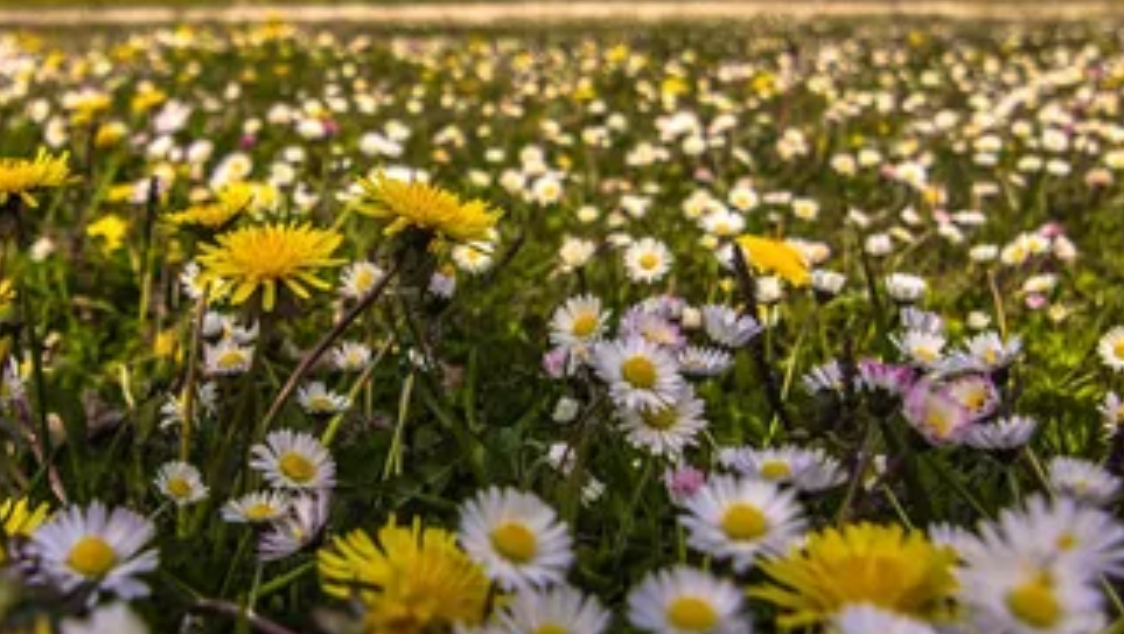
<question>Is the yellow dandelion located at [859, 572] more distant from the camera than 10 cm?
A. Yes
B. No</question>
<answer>A</answer>
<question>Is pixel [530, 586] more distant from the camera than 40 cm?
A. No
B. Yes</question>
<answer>A</answer>
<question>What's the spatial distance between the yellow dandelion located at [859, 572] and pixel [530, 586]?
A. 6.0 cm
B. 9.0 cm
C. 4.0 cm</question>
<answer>A</answer>
